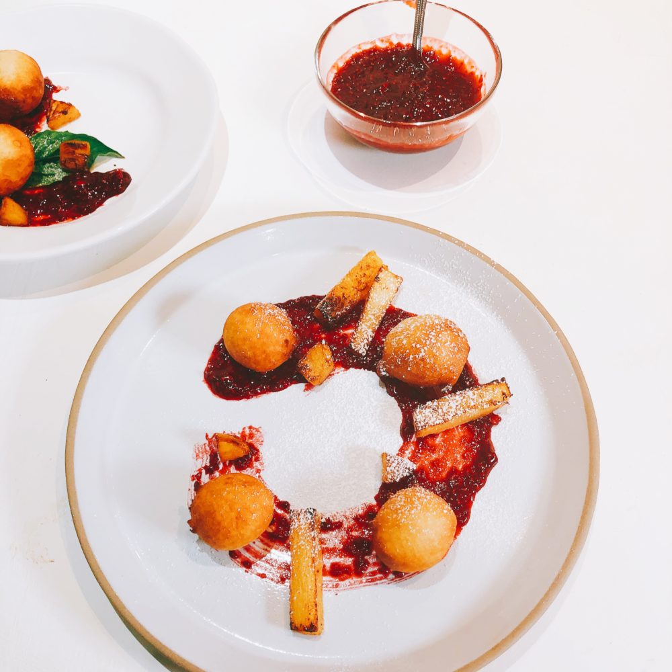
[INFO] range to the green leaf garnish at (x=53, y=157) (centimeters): 55
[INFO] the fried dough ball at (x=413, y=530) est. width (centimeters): 4
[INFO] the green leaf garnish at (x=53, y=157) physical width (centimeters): 3
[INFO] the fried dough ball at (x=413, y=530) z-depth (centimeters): 42
